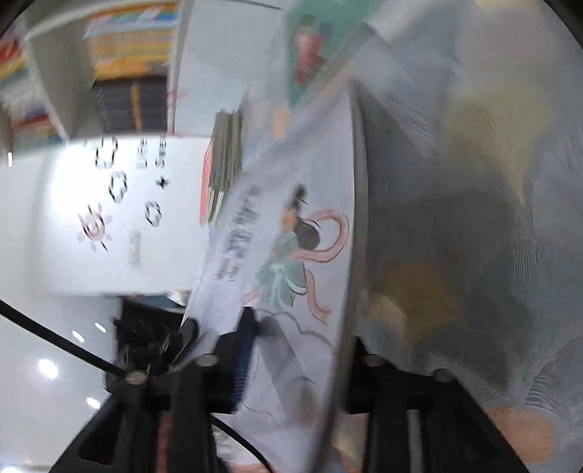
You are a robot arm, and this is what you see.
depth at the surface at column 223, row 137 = 451mm.
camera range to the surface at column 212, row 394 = 65mm.
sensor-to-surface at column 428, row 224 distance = 92mm.
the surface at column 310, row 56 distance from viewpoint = 180mm.
